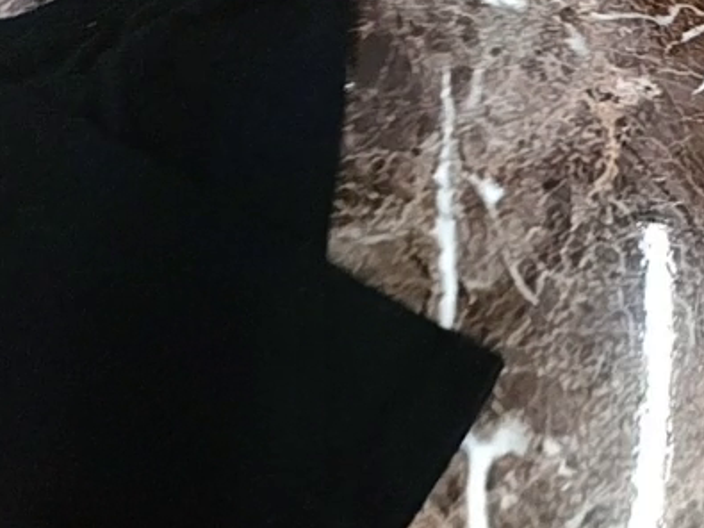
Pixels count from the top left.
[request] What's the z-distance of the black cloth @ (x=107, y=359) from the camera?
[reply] approximately 181mm
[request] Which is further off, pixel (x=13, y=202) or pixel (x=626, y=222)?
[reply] pixel (x=13, y=202)
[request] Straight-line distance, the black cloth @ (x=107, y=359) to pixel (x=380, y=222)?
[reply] approximately 96mm
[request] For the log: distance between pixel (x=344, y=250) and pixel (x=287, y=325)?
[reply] approximately 29mm
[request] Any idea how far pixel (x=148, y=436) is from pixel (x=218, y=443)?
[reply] approximately 23mm
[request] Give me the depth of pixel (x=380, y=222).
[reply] approximately 187mm
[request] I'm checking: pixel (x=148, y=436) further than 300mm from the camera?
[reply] no
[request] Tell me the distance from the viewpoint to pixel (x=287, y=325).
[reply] approximately 177mm
